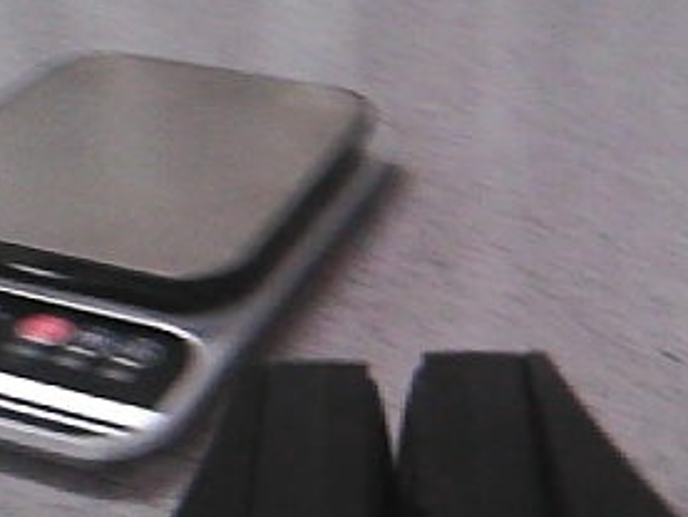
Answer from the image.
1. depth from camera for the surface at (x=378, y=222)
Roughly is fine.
46 cm.
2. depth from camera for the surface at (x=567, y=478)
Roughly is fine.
9 cm.
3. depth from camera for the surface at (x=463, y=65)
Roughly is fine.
59 cm.
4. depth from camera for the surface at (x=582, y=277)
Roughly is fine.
43 cm.
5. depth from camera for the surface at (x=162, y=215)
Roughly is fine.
40 cm.
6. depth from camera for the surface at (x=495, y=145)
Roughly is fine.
52 cm.
